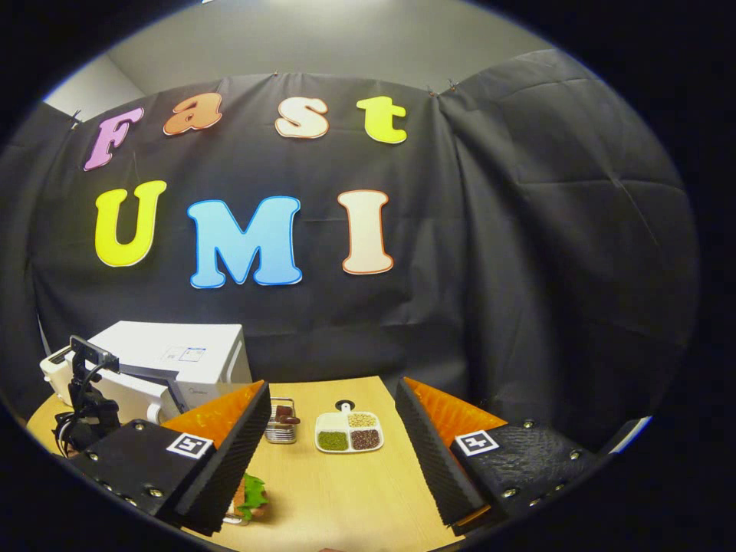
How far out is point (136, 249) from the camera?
49.1 centimetres

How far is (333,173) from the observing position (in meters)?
0.71

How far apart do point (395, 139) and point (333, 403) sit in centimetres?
98.8

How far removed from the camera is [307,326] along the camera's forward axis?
727 mm

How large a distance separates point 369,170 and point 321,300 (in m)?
0.51

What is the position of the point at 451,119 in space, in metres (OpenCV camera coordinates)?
(0.350, -0.673, 0.720)

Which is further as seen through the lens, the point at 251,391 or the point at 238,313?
the point at 238,313

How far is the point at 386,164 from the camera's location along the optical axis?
0.76 m

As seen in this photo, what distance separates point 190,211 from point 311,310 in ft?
1.72

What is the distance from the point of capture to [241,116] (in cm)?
57.7

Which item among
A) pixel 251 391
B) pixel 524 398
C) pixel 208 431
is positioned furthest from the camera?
pixel 524 398

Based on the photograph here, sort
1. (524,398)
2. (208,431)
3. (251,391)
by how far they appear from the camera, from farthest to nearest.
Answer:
(524,398)
(251,391)
(208,431)

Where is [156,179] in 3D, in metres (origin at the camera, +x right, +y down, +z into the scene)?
(-0.644, -0.361, 0.491)

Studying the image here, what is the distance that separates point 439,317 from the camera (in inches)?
30.96

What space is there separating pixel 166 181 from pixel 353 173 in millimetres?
613

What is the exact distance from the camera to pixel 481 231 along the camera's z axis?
681mm

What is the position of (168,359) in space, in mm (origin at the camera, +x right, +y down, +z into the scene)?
(-382, 186, 331)

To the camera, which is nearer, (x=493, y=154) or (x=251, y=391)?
(x=251, y=391)

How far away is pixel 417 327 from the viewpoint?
0.80 m

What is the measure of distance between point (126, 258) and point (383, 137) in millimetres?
988

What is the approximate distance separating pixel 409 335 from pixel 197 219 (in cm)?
80.7

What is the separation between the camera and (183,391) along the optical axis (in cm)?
28.8

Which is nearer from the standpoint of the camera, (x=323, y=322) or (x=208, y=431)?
(x=208, y=431)
